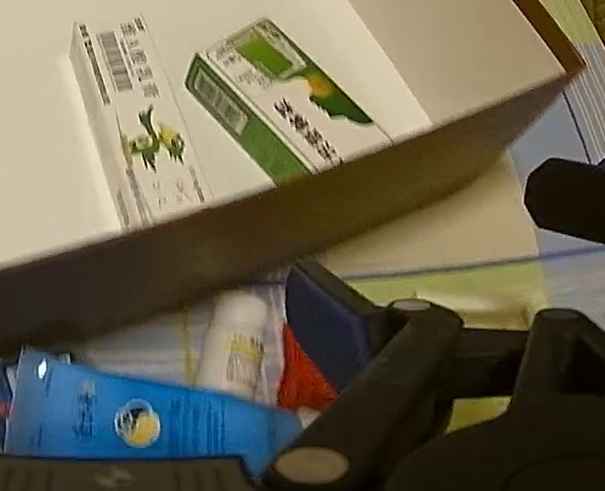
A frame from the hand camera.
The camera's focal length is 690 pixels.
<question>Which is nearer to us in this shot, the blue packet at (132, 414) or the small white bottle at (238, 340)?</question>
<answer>The blue packet, it seems.</answer>
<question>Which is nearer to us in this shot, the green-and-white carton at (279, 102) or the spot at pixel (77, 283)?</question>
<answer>The spot at pixel (77, 283), it seems.</answer>
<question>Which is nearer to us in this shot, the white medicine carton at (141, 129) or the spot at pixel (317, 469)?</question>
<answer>The spot at pixel (317, 469), it seems.</answer>
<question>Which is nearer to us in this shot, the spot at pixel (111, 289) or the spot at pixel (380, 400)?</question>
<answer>The spot at pixel (380, 400), it seems.</answer>
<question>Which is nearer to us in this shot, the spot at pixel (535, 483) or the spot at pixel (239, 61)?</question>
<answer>The spot at pixel (535, 483), it seems.</answer>
